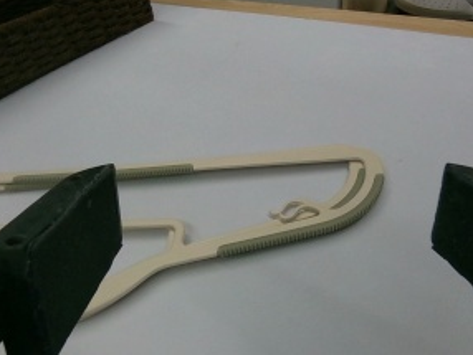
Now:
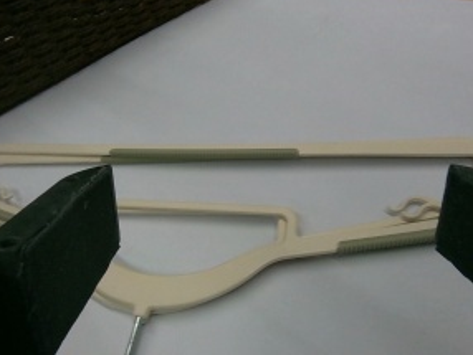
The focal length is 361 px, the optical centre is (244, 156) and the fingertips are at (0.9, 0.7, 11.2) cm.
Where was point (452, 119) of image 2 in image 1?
[333, 129]
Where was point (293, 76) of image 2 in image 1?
[200, 98]
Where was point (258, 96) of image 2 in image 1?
[166, 118]
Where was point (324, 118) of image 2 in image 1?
[223, 134]
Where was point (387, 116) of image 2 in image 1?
[279, 129]
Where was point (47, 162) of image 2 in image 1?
out of view
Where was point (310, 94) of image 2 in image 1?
[212, 114]
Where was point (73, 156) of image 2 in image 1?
out of view
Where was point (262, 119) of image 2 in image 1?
[166, 139]
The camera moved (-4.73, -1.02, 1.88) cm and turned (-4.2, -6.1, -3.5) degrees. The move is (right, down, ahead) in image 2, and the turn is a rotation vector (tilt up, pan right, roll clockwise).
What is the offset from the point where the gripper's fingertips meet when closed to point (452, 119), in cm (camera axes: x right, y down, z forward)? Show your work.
Match in image 1: (333, 129)
Lens distortion: small
Corrected for the turn = (333, 129) rotated by (4.2, 6.1, 3.5) degrees = (378, 108)
Parallax in x = 378 - 452 = -74 px
Pixels from centre = 378 - 244 = 134 px
Depth = (focal length * move right - pixels from centre * move ahead) / parallax = (361 * (-4.73) - 134 * 1.88) / (-74) = (-1707.53 - 251.92) / (-74) = -1959.45 / (-74) = 26.5 cm
Right of the camera = (x - centre x) * depth / focal length = (452 - 244) * 26.5 / 361 = 15.3 cm
Down from the camera = (y - centre y) * depth / focal length = (119 - 156) * 26.5 / 361 = -2.7 cm
Offset = (right, down, depth) - fingertips = (15.3, -2.7, 26.5) - (0.9, 0.7, 11.2) = (14.4, -3.4, 15.3) cm
Would closing now pinch that exact spot? no
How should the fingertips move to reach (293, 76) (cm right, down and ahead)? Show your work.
Match in image 1: (200, 98)
Lens distortion: small
Corrected for the turn = (200, 98) rotated by (4.2, 6.1, 3.5) degrees = (243, 70)
Parallax in x = 243 - 293 = -50 px
Pixels from centre = 243 - 244 = -1 px
Depth = (focal length * move right - pixels from centre * move ahead) / parallax = (361 * (-4.73) - (-1) * 1.88) / (-50) = (-1707.53 - (-1.88)) / (-50) = -1705.65 / (-50) = 34.1 cm
Right of the camera = (x - centre x) * depth / focal length = (293 - 244) * 34.1 / 361 = 4.6 cm
Down from the camera = (y - centre y) * depth / focal length = (76 - 156) * 34.1 / 361 = -7.6 cm
Offset = (right, down, depth) - fingertips = (4.6, -7.6, 34.1) - (0.9, 0.7, 11.2) = (3.7, -8.3, 22.9) cm
Would closing now pinch that exact spot? no
